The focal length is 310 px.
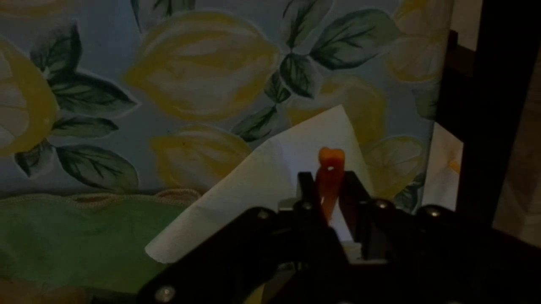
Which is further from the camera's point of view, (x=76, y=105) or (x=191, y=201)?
(x=191, y=201)

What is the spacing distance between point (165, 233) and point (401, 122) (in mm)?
207

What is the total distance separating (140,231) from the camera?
9.78 inches

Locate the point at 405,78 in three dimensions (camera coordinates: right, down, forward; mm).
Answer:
(100, -57, 234)

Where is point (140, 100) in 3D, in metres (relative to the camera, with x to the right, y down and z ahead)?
(-0.082, -0.033, 0.192)

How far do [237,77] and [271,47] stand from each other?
2.8cm

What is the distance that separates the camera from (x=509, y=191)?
275 mm

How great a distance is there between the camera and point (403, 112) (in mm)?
253

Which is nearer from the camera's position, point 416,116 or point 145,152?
point 145,152

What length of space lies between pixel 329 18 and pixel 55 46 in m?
0.155

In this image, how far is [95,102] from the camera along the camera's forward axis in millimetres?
186

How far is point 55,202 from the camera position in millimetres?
217

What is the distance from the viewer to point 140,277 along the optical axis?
0.273m

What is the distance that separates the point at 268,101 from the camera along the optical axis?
0.705 feet

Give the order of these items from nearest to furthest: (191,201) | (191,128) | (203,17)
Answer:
(203,17), (191,128), (191,201)

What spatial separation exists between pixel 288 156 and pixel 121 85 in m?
0.124

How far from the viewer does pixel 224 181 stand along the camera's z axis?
0.228 meters

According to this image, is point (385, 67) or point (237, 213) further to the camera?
point (237, 213)

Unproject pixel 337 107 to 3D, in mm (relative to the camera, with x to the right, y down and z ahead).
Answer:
(48, -34, 229)

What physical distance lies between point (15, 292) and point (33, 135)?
15.9 cm

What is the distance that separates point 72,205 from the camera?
0.222 m

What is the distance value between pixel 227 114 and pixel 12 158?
0.448 ft

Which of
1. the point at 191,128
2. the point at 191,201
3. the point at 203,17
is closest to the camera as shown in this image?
the point at 203,17
